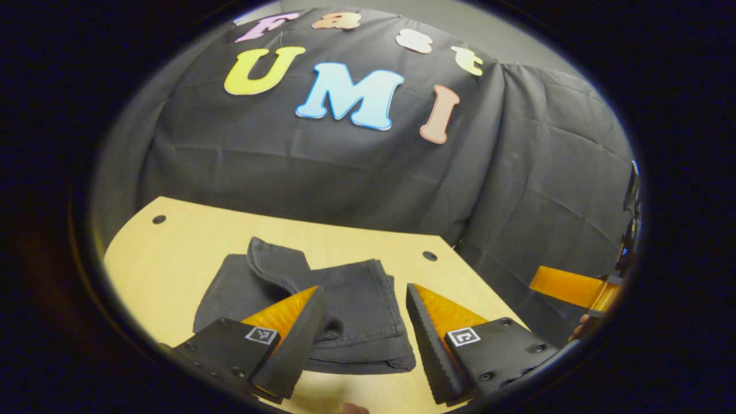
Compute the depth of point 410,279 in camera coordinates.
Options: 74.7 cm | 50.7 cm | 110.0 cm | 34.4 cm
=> 50.7 cm
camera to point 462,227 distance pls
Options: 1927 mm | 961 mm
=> 961 mm
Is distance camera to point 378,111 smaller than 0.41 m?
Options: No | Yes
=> No
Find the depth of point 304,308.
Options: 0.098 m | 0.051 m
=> 0.098 m
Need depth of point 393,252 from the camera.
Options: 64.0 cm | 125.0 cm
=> 64.0 cm
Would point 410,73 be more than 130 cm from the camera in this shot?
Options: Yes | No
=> No
